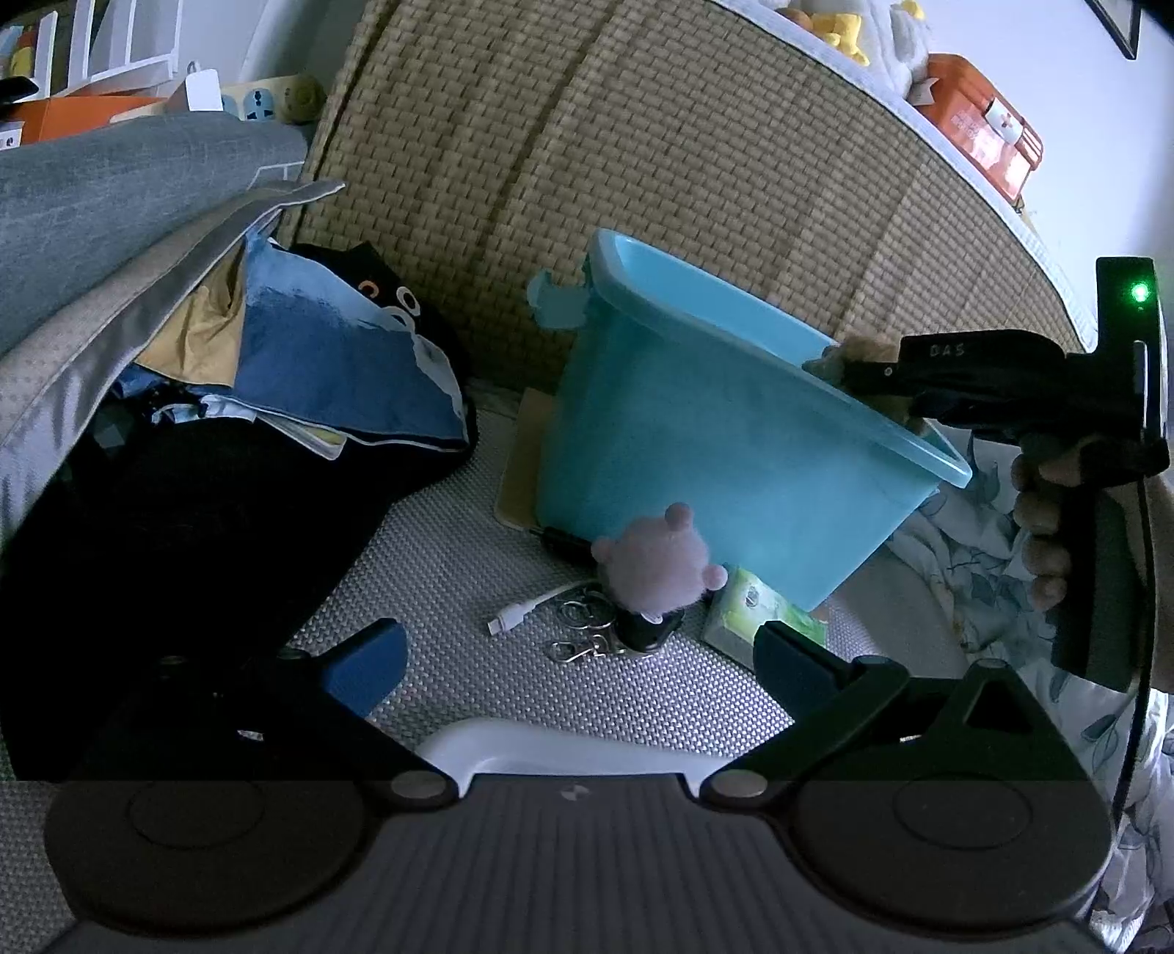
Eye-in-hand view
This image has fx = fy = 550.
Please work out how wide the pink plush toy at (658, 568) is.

approx. 5.1 cm

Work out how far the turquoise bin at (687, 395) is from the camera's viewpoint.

approx. 25.2 cm

